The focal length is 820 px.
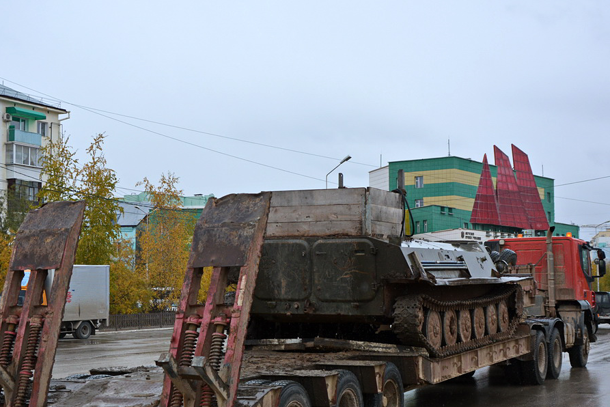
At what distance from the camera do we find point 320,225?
10355mm

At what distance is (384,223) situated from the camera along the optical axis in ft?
34.3

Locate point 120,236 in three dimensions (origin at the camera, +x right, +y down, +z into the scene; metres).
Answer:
(-9.56, 1.72, 42.24)

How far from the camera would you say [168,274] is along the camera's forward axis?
43.5 meters

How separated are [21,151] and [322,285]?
5926cm

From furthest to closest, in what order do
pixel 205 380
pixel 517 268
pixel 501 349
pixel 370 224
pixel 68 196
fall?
pixel 68 196, pixel 517 268, pixel 501 349, pixel 370 224, pixel 205 380

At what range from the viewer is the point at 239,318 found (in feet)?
21.9

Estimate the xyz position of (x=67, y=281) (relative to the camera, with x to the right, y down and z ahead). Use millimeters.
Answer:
(-2106, 695, 7220)

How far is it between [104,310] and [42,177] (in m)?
35.8

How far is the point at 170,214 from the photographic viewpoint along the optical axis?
150 feet

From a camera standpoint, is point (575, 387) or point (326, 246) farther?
point (575, 387)

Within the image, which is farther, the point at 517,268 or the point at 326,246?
the point at 517,268

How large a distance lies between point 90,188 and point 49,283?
31.1 m

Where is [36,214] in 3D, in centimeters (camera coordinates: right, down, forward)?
(-251, 11, 761)

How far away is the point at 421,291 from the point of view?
10199mm

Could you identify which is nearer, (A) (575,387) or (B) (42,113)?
(A) (575,387)

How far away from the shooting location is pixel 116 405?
698cm

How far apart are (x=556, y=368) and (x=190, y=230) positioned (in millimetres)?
35145

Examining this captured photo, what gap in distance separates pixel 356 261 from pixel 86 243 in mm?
29967

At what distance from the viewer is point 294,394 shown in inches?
292

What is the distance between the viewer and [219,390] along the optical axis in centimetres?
626

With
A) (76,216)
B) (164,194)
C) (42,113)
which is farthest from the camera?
(42,113)

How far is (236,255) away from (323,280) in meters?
3.43
